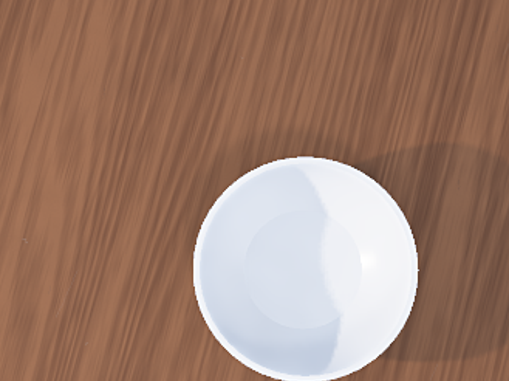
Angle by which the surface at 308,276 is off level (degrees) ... 0 degrees
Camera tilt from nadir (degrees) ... 6 degrees
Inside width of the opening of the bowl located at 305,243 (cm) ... 11.4 cm
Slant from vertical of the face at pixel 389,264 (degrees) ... 40 degrees
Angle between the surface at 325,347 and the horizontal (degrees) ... 46 degrees
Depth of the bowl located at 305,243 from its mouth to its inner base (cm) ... 3.5 cm
